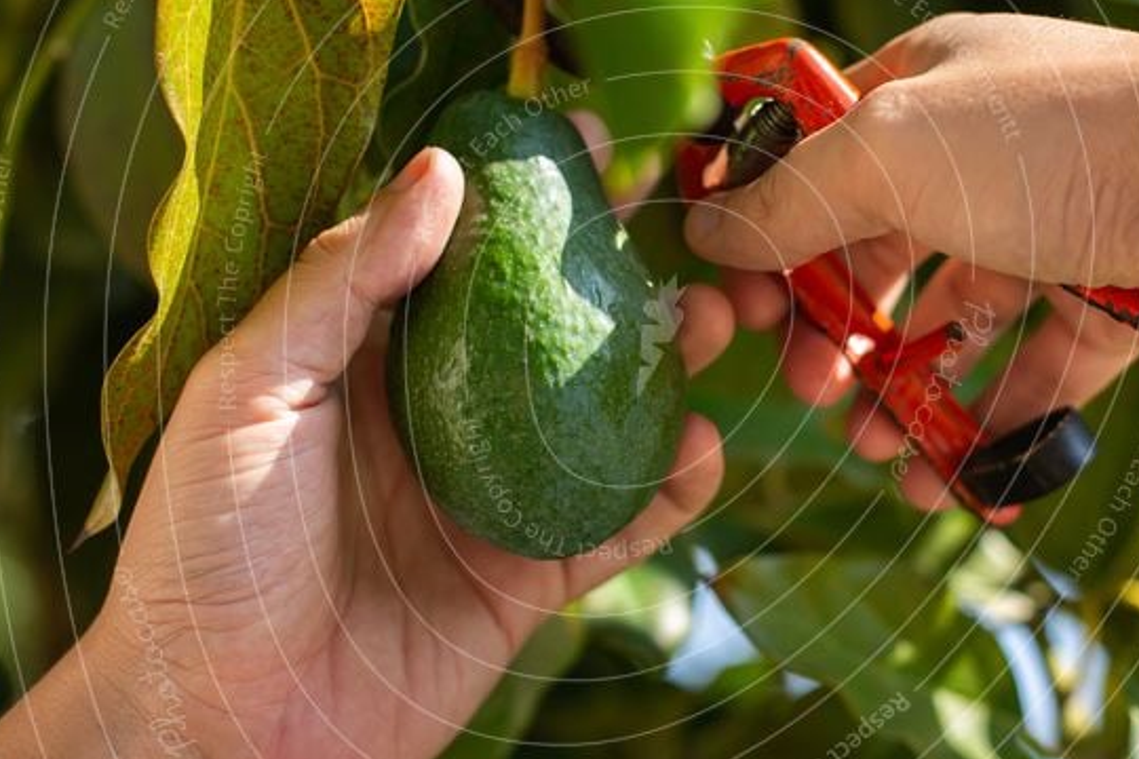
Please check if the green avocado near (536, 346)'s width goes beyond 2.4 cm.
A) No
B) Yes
B
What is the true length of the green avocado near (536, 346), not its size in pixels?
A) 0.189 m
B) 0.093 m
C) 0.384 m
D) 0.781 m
B
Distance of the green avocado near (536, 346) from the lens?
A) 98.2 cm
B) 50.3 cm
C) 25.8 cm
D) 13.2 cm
B
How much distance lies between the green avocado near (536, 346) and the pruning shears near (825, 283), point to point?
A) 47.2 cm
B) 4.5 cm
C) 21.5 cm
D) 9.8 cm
D
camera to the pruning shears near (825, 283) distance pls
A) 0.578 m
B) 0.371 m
A
